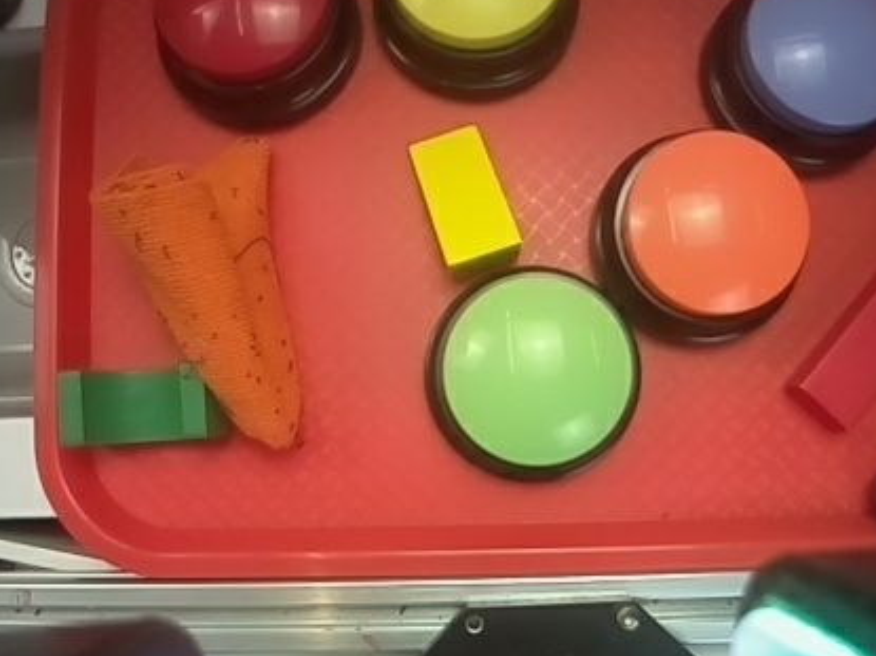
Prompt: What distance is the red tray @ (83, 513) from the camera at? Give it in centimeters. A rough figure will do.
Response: Roughly 28cm.

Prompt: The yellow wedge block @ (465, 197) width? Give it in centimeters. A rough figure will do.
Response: Roughly 3cm.

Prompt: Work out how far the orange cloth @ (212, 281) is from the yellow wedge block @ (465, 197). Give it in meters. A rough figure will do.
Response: Roughly 0.10m.

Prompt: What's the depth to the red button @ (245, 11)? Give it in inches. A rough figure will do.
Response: Roughly 10in.

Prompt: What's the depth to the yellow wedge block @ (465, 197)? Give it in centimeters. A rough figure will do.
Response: Roughly 27cm.

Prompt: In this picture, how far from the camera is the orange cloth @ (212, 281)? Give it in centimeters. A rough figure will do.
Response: Roughly 24cm.

